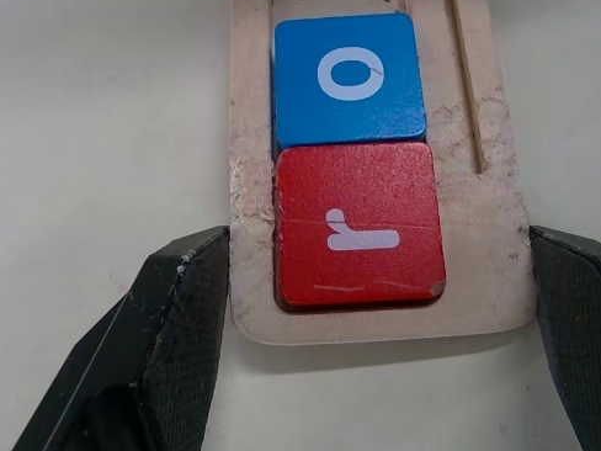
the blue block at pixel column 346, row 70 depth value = 105 millimeters
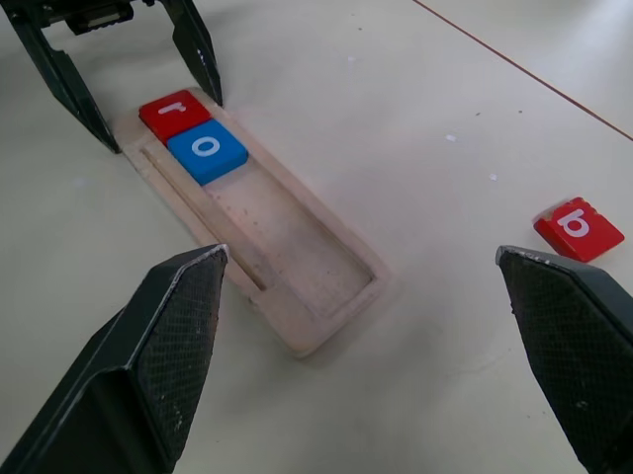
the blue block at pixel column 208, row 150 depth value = 198 millimeters
